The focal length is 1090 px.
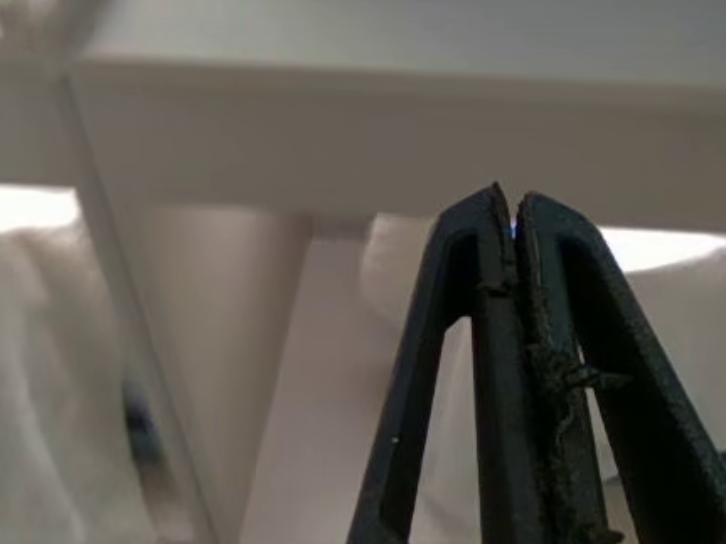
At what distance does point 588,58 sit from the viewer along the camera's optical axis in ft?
1.61

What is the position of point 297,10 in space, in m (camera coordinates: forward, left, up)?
(0.523, 0.031, 0.123)

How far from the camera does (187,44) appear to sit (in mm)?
512

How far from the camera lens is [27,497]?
90.2 centimetres

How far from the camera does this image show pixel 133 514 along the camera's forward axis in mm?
903

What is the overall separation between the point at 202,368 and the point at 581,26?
38.6cm

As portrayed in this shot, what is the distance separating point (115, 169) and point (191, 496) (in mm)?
347

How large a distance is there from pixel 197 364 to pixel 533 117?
35.1cm

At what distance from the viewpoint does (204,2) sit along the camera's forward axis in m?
0.53

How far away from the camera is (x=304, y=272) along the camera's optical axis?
1057mm

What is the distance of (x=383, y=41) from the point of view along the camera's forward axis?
0.51 m

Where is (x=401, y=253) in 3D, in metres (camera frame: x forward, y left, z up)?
(0.852, -0.030, 0.014)

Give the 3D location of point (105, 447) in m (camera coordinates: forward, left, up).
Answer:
(0.898, 0.208, -0.142)

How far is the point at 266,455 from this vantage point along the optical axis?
948mm

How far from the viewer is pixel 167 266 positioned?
2.240 ft

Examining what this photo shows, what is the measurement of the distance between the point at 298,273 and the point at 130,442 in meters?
0.22
